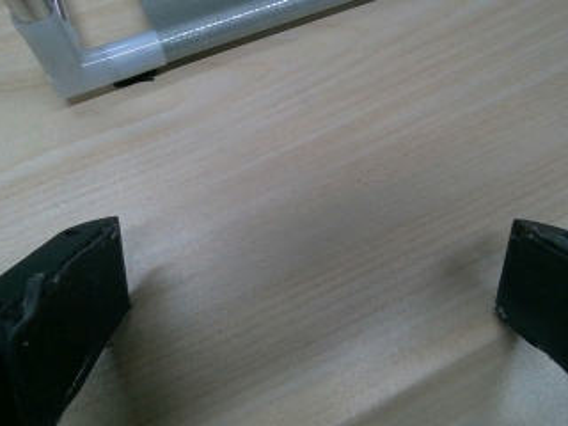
From where the picture was taken, the spot at pixel [64, 82] is about 117mm away.
The spot at pixel [366, 78] and the spot at pixel [187, 134] are 63mm apart.
The spot at pixel [366, 78] is more remote from the camera than the spot at pixel [34, 20] by 33mm.
In this image, the depth of the spot at pixel [295, 167] is roughly 116mm.
